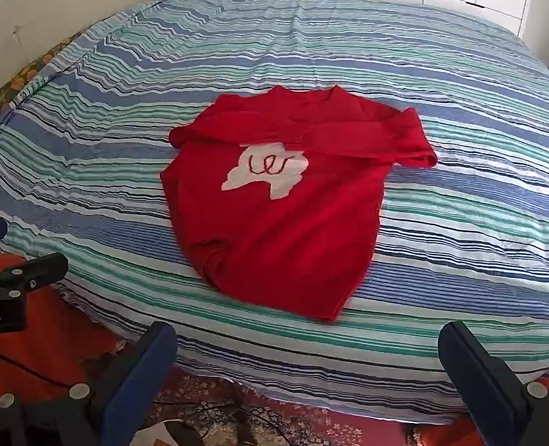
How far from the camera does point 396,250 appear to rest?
339 mm

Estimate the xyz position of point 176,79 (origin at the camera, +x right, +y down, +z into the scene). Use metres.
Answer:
(-0.272, -0.386, 0.748)

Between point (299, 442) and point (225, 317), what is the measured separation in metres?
0.49

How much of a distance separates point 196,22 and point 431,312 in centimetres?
133.8

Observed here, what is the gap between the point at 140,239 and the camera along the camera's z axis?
401mm

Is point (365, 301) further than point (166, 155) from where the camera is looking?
No

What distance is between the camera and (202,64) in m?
0.79

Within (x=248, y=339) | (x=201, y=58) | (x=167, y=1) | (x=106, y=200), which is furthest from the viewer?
(x=167, y=1)

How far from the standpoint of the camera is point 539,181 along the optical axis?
1.242 ft

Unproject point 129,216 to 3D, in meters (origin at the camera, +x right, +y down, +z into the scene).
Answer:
(-0.222, -0.011, 0.437)

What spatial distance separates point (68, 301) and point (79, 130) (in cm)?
48.3

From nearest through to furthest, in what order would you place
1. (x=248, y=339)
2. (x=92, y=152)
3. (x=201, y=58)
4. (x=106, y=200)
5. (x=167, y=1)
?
1. (x=248, y=339)
2. (x=106, y=200)
3. (x=92, y=152)
4. (x=201, y=58)
5. (x=167, y=1)

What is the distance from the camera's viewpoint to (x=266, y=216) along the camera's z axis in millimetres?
389

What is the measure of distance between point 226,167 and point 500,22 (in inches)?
95.55

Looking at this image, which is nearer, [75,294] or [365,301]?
[365,301]

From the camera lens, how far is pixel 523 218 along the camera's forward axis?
1.110 ft

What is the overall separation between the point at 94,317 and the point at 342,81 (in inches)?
25.77

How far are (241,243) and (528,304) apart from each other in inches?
13.67

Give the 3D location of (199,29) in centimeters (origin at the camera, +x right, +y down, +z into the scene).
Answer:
(-31.7, -77.1, 104.7)

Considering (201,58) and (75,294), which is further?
(201,58)

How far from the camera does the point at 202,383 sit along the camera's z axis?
2.252 ft

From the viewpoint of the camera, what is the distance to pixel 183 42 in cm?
95.4

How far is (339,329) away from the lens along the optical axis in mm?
278
